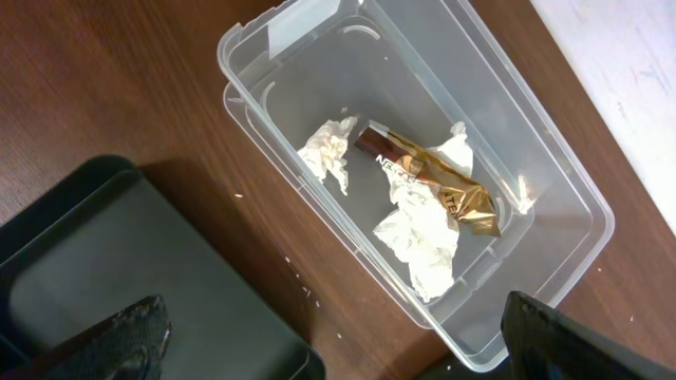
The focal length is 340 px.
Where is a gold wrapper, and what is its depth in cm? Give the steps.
Location: (466, 200)
Edge pixels: (368, 128), (497, 223)
Size in the image = sqrt((497 - 368)^2 + (223 - 128)^2) = 160 px
Actual size: about 15.5 cm
Depth = focal length * actual size / size in the image = 340 * 15.5 / 160 = 32.9 cm
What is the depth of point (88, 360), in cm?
6.5
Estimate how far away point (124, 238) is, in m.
0.30
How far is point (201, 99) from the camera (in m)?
0.32
